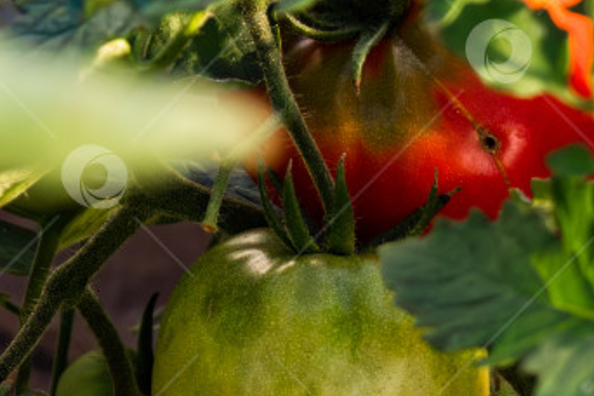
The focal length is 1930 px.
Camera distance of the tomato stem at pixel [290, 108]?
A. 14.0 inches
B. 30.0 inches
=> A
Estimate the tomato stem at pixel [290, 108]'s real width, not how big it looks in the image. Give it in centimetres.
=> 0.4 centimetres
